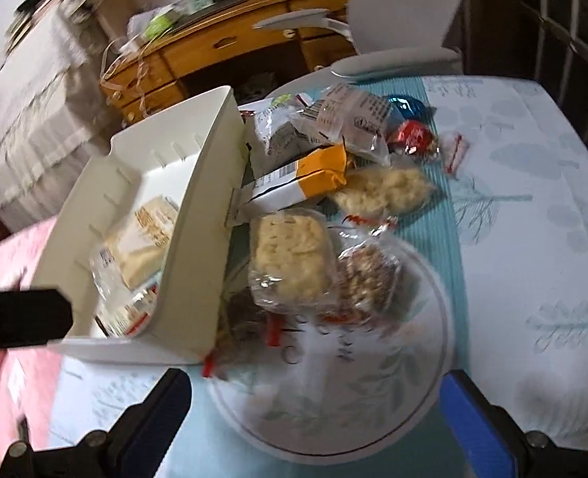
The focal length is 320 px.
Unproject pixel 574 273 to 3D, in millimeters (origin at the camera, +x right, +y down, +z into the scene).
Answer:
(243, 21, 197)

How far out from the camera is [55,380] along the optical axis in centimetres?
29.0

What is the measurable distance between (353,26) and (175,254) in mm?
893

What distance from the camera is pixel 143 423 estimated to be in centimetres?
7.3

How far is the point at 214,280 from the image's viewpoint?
0.861 ft

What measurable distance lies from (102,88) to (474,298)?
1.465 m

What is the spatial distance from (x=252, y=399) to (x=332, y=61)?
3.615ft

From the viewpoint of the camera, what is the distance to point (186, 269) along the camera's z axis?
225 mm

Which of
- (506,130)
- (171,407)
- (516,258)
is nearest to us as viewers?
(171,407)

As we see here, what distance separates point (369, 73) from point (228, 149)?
25.4 cm

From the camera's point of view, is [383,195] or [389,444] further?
[383,195]

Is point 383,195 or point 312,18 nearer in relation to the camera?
point 383,195

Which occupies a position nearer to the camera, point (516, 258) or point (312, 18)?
point (516, 258)

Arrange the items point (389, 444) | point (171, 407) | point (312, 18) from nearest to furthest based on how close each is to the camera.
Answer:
1. point (171, 407)
2. point (389, 444)
3. point (312, 18)

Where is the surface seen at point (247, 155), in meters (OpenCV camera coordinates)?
(-0.054, -0.096, 0.357)

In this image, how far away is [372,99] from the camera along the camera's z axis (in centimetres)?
31.0

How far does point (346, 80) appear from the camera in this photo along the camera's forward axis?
43.7cm

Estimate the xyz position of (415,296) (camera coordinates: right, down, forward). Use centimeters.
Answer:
(9.4, 4.3, 23.3)

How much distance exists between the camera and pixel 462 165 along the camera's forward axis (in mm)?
296

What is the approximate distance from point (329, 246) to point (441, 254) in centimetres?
9.6

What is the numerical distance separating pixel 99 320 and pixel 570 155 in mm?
579

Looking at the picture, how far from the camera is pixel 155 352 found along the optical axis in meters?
0.215

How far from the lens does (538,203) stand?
0.246 metres
